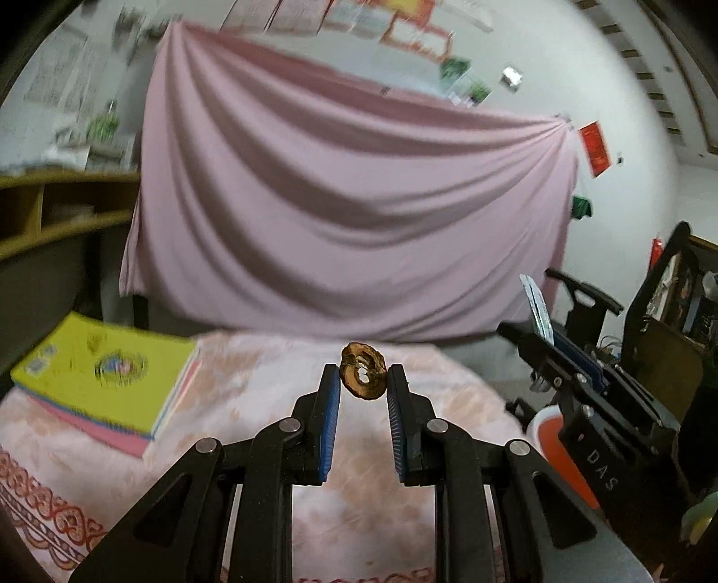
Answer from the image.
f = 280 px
From where the picture was taken, point <522, 326> is about seventy-two centimetres away.
Along the camera's viewing axis, point <133, 306> is eighty-three centimetres out.
The distance between the lens and point <486, 258> is one hundred four centimetres.
From where the picture was taken, point <356, 93> is about seventy-four centimetres away.
The camera sees point <134, 309> at a depth of eighty-four centimetres.
The distance from the camera to point <436, 136> comes out to eighty-six centimetres.
